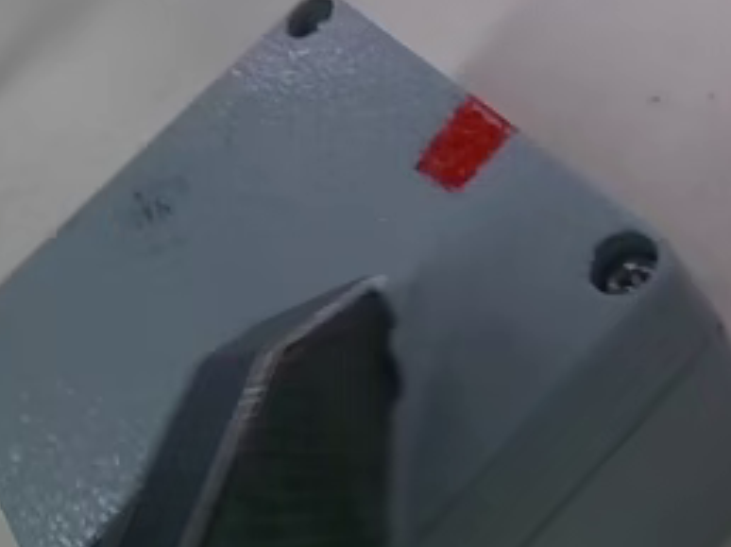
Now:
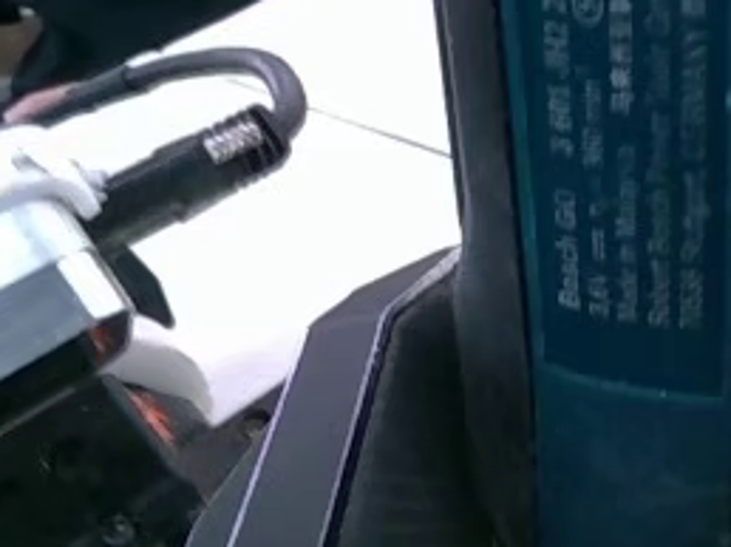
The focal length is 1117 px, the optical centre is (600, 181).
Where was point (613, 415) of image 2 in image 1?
moved
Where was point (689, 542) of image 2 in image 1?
moved
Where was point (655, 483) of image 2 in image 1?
moved
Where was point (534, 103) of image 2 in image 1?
moved
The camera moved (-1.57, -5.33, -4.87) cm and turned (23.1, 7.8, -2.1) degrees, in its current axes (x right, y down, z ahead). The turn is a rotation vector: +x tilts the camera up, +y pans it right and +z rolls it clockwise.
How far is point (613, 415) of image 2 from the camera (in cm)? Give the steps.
Match in image 1: it moved, so can't triangulate
Depth ≈ 7.3 cm
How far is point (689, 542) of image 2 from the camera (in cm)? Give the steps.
Match in image 1: it moved, so can't triangulate
Depth ≈ 7.7 cm
